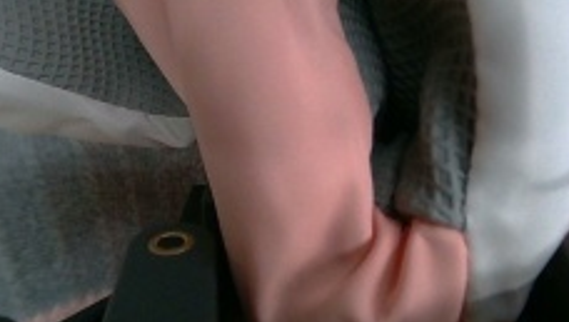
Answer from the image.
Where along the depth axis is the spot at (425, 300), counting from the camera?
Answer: Around 6.7 centimetres.
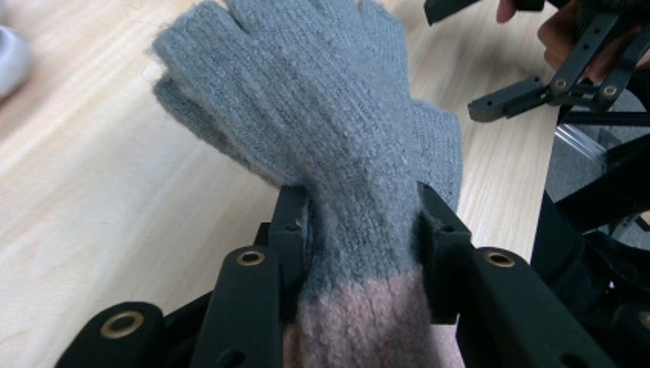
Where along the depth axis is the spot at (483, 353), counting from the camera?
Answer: Around 6.4 centimetres.
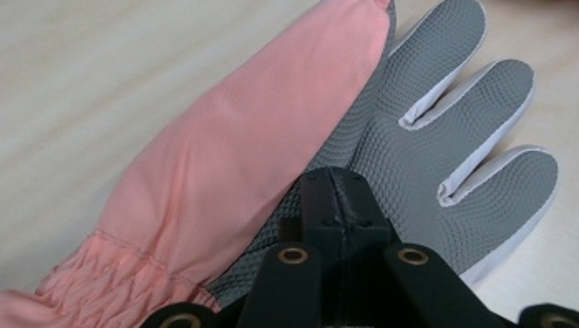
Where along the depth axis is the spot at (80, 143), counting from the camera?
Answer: Around 14.4 centimetres.
